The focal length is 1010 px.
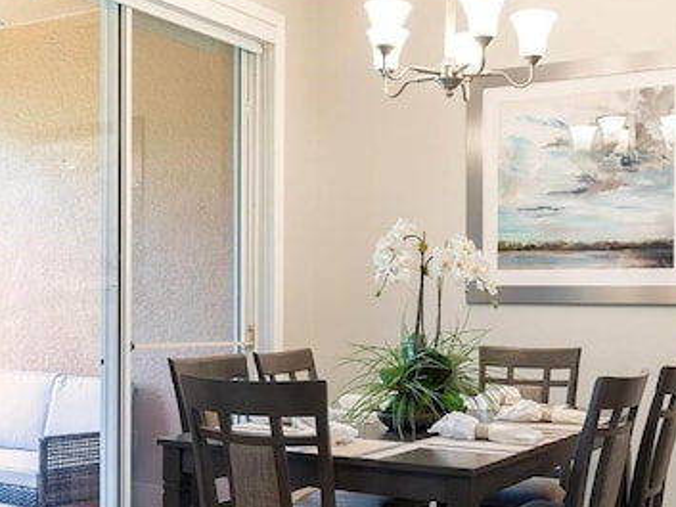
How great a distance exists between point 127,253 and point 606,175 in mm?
2019

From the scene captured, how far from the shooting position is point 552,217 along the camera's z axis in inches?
175

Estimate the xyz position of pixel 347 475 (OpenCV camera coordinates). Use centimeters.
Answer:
(2, 55, 250)

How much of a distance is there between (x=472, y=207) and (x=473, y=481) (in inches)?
94.1

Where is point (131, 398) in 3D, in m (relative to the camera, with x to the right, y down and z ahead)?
(-0.81, 0.57, 3.88)

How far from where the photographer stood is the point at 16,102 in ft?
11.4

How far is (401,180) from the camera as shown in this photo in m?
4.84

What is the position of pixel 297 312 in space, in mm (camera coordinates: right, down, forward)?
(-198, 291, 4936)

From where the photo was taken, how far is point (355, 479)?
249 cm

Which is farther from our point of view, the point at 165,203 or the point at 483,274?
the point at 165,203

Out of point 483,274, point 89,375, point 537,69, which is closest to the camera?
point 483,274

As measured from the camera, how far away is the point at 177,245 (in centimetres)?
423

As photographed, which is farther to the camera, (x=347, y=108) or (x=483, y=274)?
(x=347, y=108)

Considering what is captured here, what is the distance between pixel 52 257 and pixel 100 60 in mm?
791

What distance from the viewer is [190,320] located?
4297mm

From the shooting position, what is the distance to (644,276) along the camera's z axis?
168 inches

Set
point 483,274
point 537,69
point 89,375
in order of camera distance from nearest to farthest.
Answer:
1. point 483,274
2. point 89,375
3. point 537,69

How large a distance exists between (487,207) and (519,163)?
0.79 ft

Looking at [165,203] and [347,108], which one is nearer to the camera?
[165,203]

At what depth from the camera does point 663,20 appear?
427 centimetres

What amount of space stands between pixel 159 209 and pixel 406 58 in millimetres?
1464

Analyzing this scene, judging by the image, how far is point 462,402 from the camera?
3122 mm

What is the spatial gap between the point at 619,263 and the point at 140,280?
1991mm
